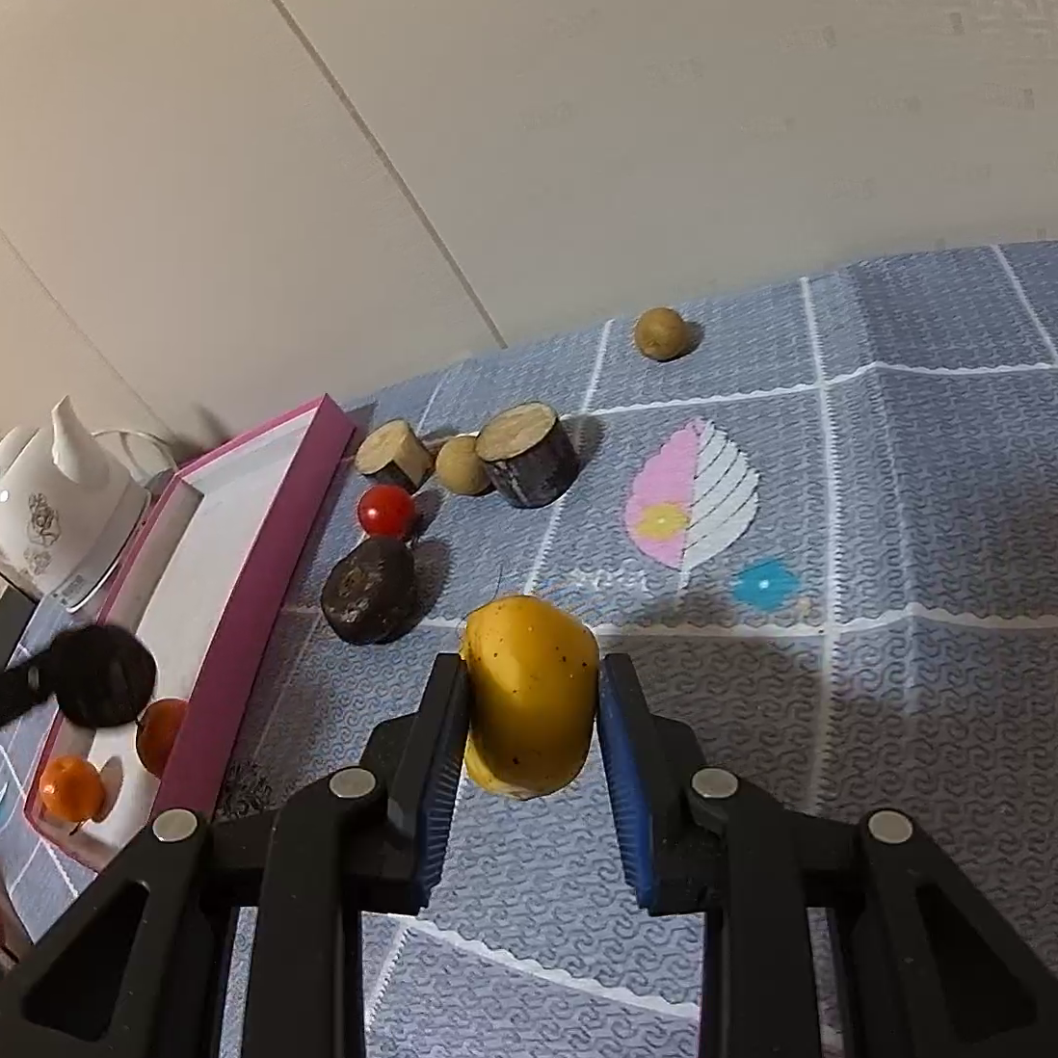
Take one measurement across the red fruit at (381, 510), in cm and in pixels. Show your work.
Actual size ≈ 2.8 cm
Endpoints: (357, 507), (417, 515)
Size in the image = sqrt((417 - 357)^2 + (515 - 507)^2) = 61 px
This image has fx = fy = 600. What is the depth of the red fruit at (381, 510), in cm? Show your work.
Depth = focal length * actual size / size in the image = 600 * 2.8 / 61 = 27.5 cm
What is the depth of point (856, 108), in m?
0.188
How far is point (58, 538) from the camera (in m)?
0.391
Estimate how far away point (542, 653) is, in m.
0.112
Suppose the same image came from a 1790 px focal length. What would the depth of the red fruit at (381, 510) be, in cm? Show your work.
Depth = focal length * actual size / size in the image = 1790 * 2.8 / 61 = 82.2 cm
